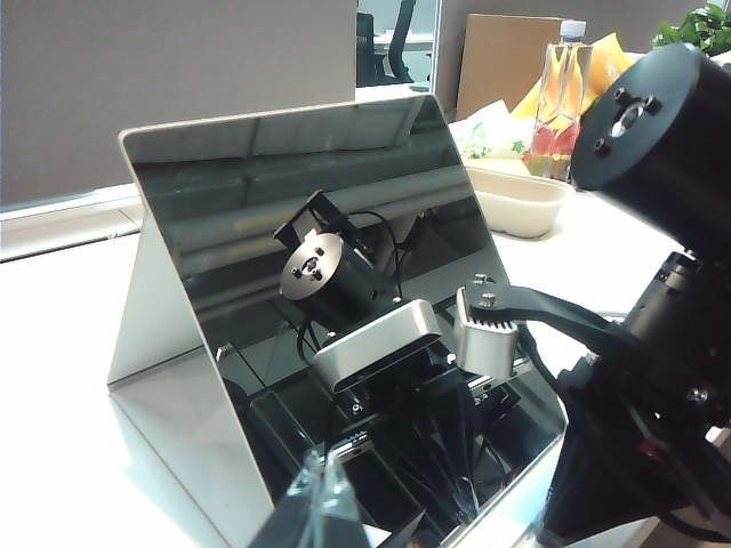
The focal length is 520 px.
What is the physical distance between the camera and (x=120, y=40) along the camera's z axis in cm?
61.9

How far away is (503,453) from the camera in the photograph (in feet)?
1.00

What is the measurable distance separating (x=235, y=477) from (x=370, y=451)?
3.31 inches

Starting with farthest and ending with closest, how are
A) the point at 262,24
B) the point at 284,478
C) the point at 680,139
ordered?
the point at 262,24
the point at 284,478
the point at 680,139

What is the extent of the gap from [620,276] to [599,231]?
0.13m

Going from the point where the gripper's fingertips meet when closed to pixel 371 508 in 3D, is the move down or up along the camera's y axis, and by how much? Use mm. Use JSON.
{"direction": "down", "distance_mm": 78}

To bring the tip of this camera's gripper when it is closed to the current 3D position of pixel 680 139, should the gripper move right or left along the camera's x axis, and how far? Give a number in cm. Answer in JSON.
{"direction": "right", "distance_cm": 11.3}

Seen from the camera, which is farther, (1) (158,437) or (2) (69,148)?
(2) (69,148)

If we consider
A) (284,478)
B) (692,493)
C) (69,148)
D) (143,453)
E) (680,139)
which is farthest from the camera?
(69,148)

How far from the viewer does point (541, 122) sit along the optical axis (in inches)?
29.76

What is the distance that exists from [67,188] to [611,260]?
0.65m

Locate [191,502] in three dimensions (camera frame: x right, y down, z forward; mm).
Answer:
(-98, 121, 278)

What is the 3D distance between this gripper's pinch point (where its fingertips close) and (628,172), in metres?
0.16

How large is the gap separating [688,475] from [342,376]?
0.14 m

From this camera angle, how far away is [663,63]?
7.69 inches

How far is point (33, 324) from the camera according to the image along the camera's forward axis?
0.42m

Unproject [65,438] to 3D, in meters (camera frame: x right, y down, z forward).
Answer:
(-0.187, 0.099, 0.315)

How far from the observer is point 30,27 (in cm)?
55.7

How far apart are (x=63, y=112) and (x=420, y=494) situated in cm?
60.0

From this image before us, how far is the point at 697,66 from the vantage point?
0.581 feet

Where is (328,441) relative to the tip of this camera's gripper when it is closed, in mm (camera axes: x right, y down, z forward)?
(-15, 47, 170)

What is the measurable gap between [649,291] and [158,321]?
280mm

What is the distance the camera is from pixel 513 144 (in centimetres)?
81.0

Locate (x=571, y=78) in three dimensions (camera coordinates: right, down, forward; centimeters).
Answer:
(26.9, -27.1, 71.5)

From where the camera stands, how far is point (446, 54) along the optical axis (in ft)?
3.19

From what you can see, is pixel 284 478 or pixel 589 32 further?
pixel 589 32
